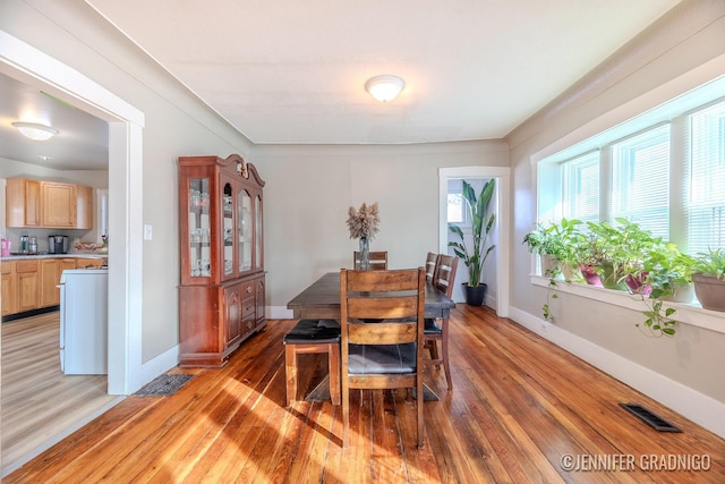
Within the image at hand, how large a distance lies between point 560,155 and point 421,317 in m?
2.78

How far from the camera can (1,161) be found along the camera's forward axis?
4.61 meters

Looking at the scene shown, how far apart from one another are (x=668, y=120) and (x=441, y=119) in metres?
1.89

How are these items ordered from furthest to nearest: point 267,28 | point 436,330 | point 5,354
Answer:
1. point 5,354
2. point 436,330
3. point 267,28

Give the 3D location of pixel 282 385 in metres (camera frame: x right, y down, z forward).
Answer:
(-0.62, 1.12, 2.39)

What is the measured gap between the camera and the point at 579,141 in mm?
2838

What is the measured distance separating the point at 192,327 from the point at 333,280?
1.34 meters

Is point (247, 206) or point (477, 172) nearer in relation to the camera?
point (247, 206)

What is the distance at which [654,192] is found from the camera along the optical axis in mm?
2391

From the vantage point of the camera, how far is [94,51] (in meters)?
1.98

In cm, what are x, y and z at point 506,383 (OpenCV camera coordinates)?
(112, 110, 238)

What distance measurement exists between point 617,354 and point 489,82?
2477mm

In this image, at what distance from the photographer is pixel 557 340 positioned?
3186 millimetres

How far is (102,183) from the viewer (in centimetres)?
563

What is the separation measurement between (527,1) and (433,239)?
9.82 ft

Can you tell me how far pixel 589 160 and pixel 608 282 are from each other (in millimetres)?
1304

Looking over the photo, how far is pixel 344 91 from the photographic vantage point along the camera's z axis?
9.11 ft

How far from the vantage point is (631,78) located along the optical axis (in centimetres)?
229

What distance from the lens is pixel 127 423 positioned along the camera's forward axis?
1896 mm

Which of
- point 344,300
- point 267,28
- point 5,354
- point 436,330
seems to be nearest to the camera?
point 344,300

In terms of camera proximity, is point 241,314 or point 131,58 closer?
point 131,58

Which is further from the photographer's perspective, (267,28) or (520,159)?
(520,159)

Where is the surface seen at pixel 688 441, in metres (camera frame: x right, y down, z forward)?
(1.80, 1.10, 1.69)
